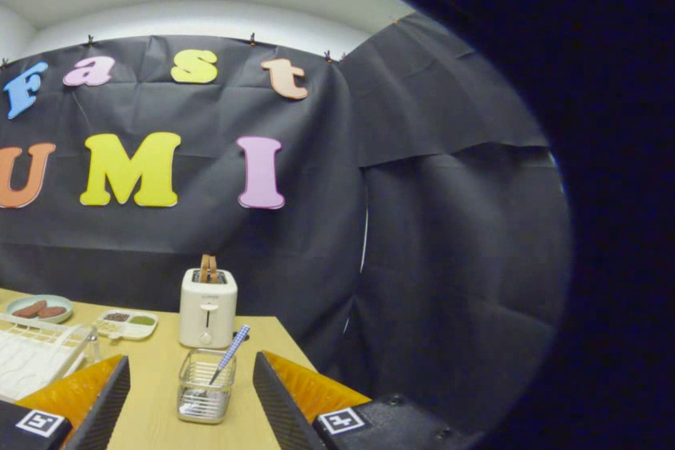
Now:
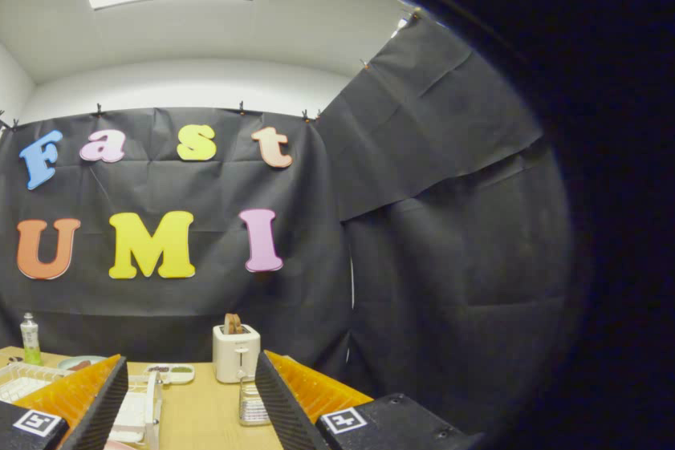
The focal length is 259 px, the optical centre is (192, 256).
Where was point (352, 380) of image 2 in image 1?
[347, 359]
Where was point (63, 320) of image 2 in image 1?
[30, 253]
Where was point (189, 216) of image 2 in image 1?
[175, 139]
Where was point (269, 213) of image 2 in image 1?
[273, 143]
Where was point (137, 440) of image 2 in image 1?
hidden
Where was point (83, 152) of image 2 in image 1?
[66, 78]
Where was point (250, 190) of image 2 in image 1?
[253, 117]
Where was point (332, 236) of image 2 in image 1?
[348, 181]
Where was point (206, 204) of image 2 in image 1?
[198, 128]
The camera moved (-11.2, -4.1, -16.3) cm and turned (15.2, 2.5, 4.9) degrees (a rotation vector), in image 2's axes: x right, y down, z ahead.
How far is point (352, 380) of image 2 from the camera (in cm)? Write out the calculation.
Match in image 1: (347, 359)
Lens distortion: too large to triangulate
Estimated depth ≈ 89.2 cm
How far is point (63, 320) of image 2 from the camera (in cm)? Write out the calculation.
Match in image 1: (30, 253)
Lens distortion: too large to triangulate
Estimated depth ≈ 95.5 cm
